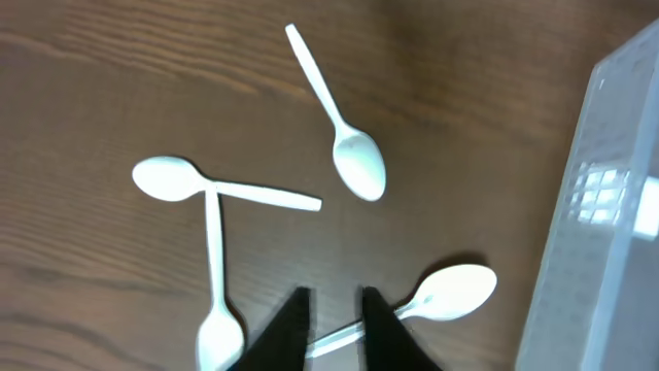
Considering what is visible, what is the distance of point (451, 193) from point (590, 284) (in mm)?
111

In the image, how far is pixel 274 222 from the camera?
0.929ft

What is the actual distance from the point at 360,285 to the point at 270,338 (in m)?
0.221

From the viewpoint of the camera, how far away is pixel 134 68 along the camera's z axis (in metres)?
0.301

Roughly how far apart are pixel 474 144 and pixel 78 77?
14.11 inches

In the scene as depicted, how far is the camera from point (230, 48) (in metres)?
0.298

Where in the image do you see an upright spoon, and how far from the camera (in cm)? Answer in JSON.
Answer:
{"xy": [214, 269], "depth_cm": 28.1}

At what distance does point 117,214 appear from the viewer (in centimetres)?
29.1

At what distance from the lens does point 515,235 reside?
27.2 centimetres

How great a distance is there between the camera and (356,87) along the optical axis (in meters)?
0.289

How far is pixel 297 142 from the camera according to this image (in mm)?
288

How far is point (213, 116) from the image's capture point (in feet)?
0.963

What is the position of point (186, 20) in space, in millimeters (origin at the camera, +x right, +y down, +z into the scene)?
(-132, -151, 302)

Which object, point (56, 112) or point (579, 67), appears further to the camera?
point (56, 112)

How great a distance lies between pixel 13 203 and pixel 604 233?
1.506 feet

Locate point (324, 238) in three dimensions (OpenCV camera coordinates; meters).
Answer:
(-0.006, 0.044, 0.280)
